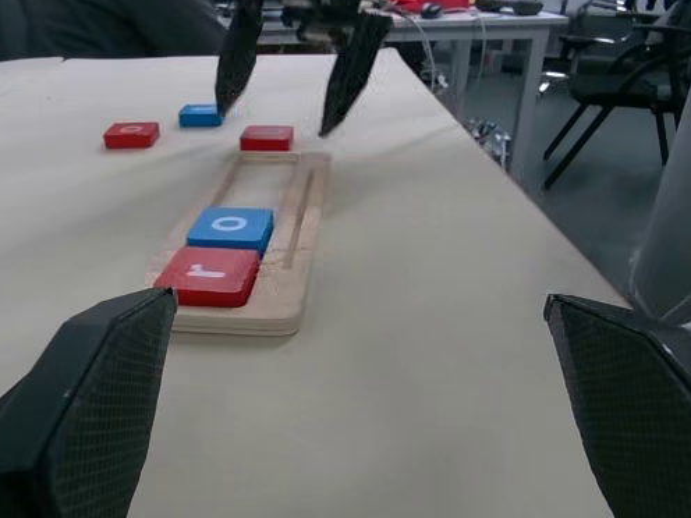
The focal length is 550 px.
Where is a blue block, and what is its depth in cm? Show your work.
Pixel: (201, 116)
Edge pixels: (179, 115), (219, 115)
Span in the image = 219 - 179 = 40 px
True span ~ 2.9 cm
Distance from the camera = focal length * true span / span in the image = 550 * 2.9 / 40 = 39.9 cm
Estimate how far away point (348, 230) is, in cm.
25.0
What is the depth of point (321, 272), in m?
0.220
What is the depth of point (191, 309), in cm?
18.8
